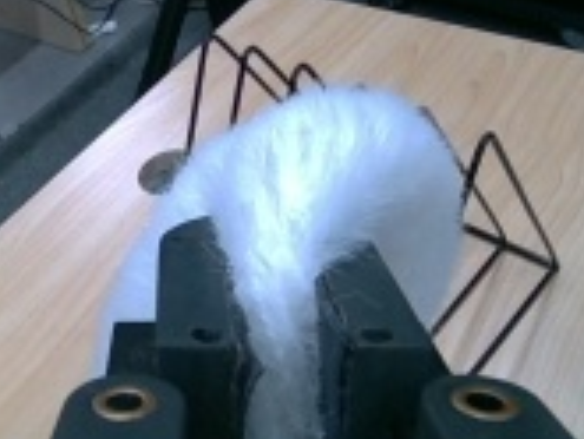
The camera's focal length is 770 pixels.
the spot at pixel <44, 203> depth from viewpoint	58 cm.
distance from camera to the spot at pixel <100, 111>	164 cm.
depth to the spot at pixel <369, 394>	8 cm.
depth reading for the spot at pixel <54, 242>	55 cm.
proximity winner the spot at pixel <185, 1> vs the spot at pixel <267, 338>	The spot at pixel <267, 338>.
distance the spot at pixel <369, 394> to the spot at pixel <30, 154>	161 cm.
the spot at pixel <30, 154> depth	158 cm.
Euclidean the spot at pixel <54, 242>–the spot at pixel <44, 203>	5 cm.
